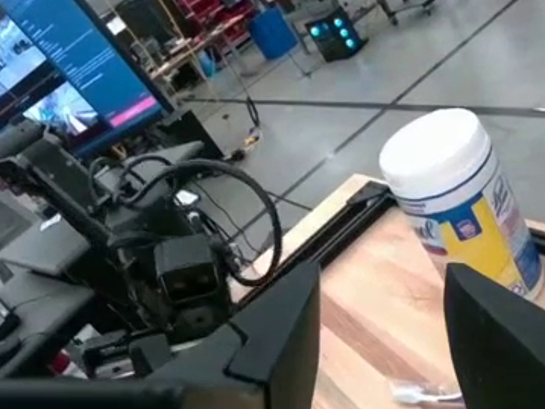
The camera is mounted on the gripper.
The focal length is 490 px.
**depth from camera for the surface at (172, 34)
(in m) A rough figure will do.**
5.64 m from the camera.

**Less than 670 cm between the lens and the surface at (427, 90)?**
Yes

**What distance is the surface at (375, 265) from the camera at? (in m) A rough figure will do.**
It's roughly 0.71 m from the lens.

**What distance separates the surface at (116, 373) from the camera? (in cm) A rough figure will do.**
Estimated at 42 cm.

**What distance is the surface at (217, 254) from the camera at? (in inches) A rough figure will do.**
The surface at (217, 254) sits about 17 in away.

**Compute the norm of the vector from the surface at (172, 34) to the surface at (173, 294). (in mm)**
They're about 5664 mm apart.

